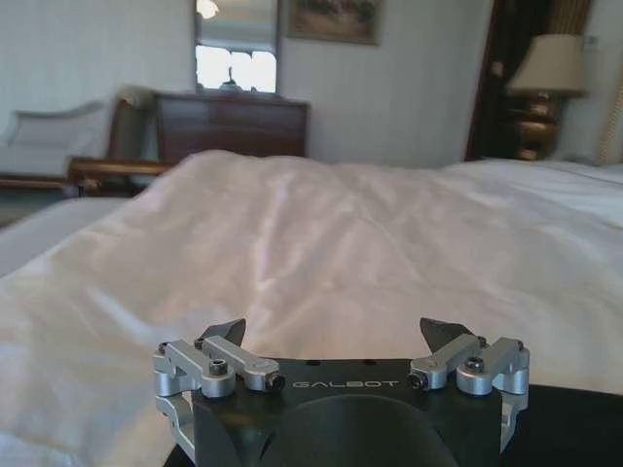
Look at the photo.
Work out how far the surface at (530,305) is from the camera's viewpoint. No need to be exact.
Around 45 centimeters
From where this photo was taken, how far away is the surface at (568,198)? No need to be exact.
Around 104 centimeters
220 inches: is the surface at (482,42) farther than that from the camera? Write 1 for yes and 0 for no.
0
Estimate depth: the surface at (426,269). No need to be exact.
Around 53 centimeters
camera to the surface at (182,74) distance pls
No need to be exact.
Around 317 centimeters
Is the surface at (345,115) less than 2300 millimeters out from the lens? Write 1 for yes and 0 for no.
0
